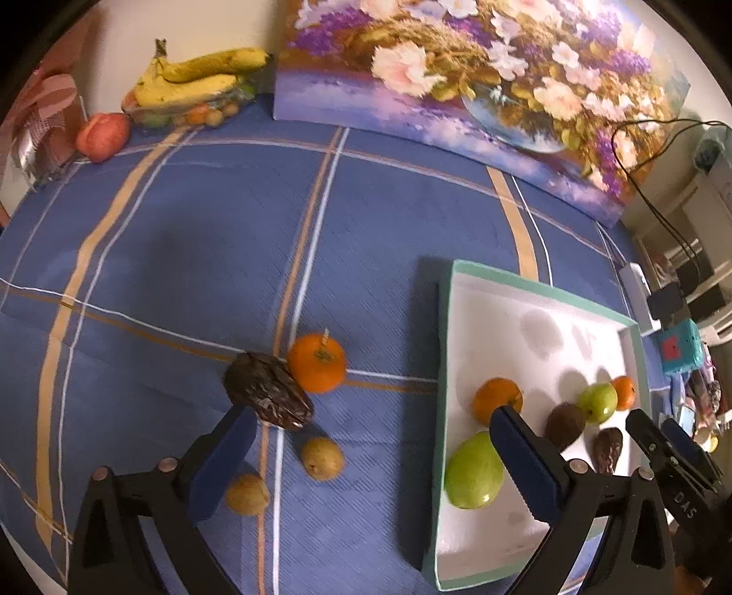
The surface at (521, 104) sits 236mm from the camera.
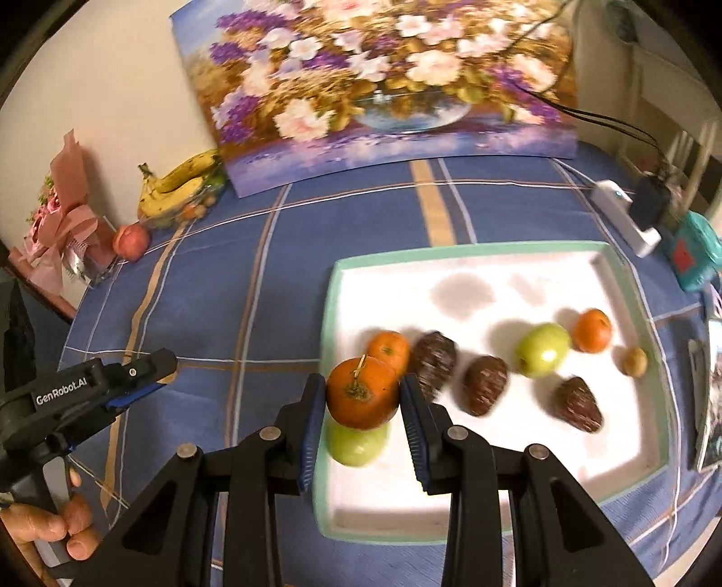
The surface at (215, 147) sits 416mm from the camera.
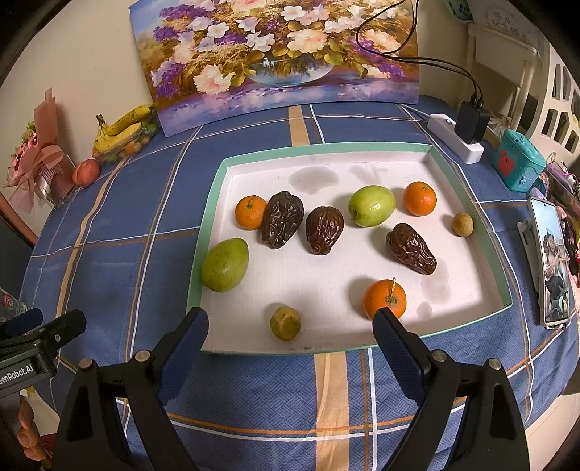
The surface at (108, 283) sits 227mm from the camera.
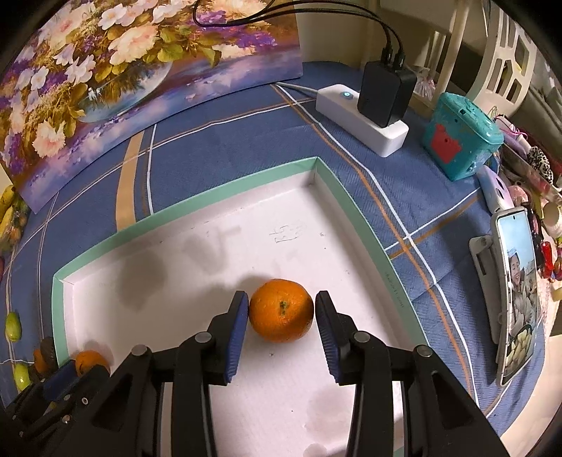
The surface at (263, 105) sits 246mm from the camera.
